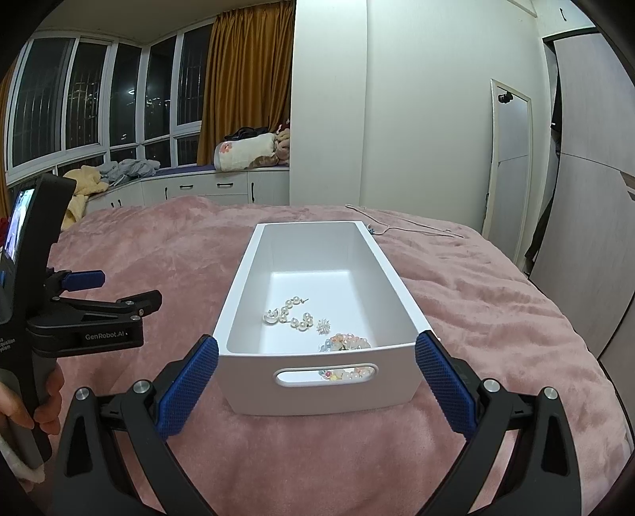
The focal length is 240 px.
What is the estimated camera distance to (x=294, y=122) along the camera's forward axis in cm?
110.6

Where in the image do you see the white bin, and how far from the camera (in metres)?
(389,286), 0.256 metres

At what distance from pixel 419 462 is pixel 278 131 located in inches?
73.44

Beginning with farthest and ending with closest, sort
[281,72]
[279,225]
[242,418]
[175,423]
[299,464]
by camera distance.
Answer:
[281,72] > [279,225] > [242,418] > [299,464] > [175,423]

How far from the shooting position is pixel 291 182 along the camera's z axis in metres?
1.261

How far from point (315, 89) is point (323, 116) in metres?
0.159

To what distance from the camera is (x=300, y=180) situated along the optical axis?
4.122ft

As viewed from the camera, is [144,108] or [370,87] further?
[144,108]

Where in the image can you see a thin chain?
[401,224]

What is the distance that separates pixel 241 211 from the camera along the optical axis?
745 millimetres

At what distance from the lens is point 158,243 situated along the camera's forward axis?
1.710 feet

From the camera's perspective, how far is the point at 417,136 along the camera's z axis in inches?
44.30

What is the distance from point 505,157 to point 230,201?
6.290 feet

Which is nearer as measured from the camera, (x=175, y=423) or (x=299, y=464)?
(x=175, y=423)

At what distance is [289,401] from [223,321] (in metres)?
0.094

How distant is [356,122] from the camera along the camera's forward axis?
109.0 cm

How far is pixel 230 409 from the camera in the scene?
209 millimetres

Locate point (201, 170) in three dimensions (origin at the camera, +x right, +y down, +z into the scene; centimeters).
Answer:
(-91.6, -73.7, 166.6)

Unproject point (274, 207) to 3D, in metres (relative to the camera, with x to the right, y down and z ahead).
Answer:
(-0.150, -0.195, 0.821)
